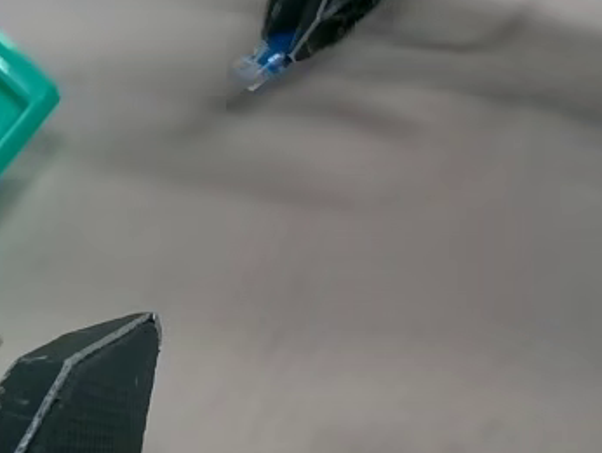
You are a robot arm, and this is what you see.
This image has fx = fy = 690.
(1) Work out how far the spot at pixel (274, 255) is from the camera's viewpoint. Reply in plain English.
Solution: Estimated at 20.9 centimeters.
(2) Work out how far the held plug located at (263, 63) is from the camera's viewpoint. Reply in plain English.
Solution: Estimated at 26.7 centimeters.
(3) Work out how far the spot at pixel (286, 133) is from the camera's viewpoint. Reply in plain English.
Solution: Estimated at 25.2 centimeters.
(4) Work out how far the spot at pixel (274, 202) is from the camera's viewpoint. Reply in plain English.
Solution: Estimated at 22.6 centimeters.
